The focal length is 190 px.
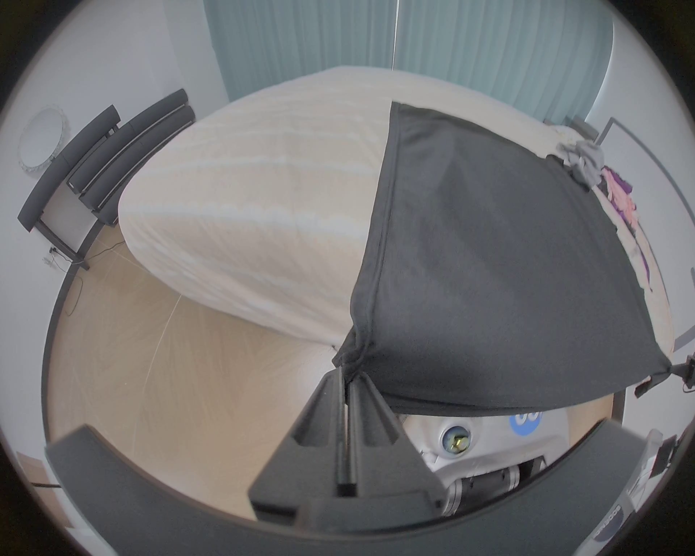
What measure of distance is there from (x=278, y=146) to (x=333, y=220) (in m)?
0.147

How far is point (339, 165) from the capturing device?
17.9cm

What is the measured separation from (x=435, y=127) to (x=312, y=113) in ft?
0.669

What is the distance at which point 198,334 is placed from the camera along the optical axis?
511 millimetres

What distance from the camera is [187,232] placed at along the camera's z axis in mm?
182

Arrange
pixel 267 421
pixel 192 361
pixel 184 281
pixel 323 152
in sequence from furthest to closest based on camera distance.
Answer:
pixel 192 361
pixel 267 421
pixel 184 281
pixel 323 152

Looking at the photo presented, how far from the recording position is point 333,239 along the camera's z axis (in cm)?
14.8

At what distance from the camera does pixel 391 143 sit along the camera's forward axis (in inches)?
7.85

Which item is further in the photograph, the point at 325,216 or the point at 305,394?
the point at 305,394

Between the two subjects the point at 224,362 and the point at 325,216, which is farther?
the point at 224,362

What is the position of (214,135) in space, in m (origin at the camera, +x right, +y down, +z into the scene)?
(-0.232, -0.250, 0.235)

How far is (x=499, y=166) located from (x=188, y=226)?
15.84 inches

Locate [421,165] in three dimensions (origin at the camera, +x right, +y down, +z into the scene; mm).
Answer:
(80, -123, 177)

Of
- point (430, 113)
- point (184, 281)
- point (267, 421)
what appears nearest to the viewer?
point (430, 113)

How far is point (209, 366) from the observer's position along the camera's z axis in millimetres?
468

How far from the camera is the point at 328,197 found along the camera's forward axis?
15.8 cm

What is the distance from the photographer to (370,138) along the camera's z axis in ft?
0.688

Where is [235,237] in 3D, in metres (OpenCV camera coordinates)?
(-0.110, -0.040, 0.166)

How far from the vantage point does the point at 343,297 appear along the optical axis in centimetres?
18.4

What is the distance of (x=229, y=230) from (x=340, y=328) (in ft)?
0.594

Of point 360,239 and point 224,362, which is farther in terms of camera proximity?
point 224,362

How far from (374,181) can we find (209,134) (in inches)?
13.05

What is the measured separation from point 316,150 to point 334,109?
0.548 ft
